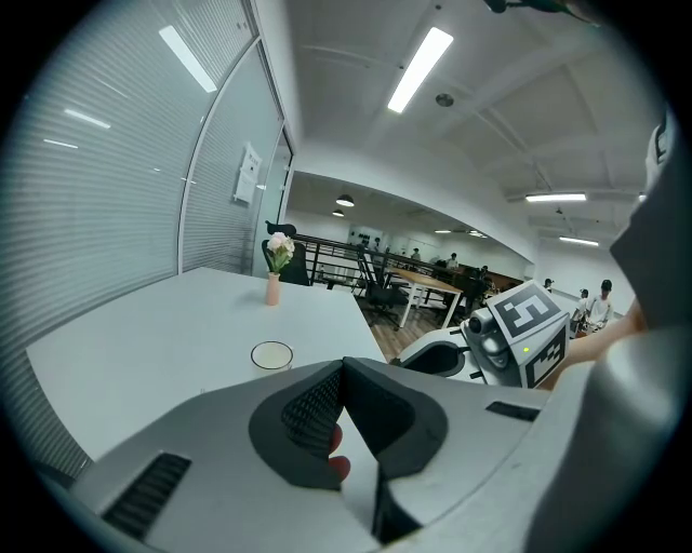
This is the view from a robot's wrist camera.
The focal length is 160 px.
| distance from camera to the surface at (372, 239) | 447 cm |
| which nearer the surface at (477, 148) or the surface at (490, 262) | the surface at (477, 148) |
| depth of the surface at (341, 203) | 407 cm |
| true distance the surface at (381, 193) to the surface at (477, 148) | 254 cm |
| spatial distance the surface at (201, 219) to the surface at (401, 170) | 336 cm |
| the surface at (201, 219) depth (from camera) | 81 cm |
